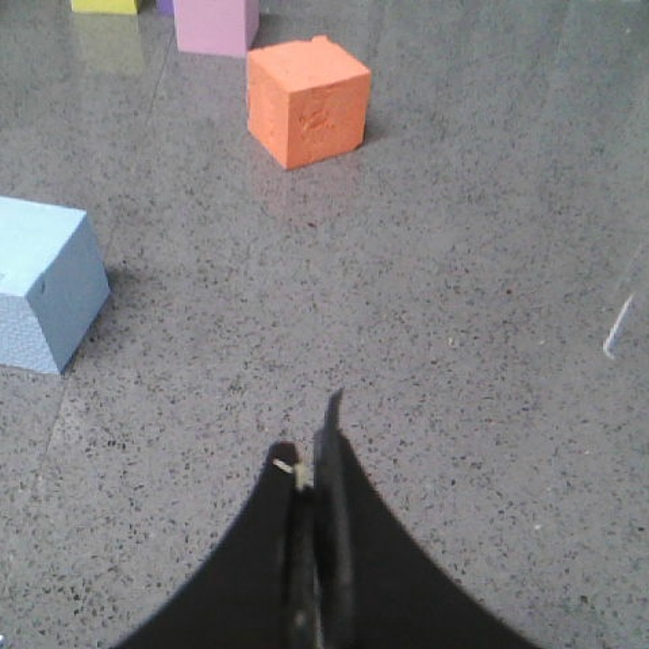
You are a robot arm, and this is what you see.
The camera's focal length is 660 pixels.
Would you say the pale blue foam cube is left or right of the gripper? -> left
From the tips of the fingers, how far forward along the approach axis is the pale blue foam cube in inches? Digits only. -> 7.3
